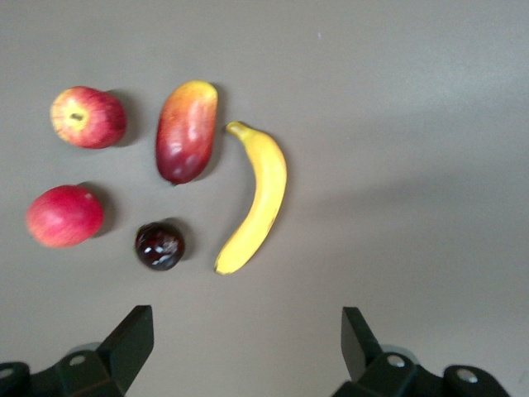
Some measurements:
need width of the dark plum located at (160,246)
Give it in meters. My estimate is 0.060 m.
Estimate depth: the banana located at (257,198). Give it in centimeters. 38.0 cm or so.
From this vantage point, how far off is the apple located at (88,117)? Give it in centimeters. Its depth is about 34.4 cm.
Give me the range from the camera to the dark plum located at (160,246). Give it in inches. 14.9 in from the camera.
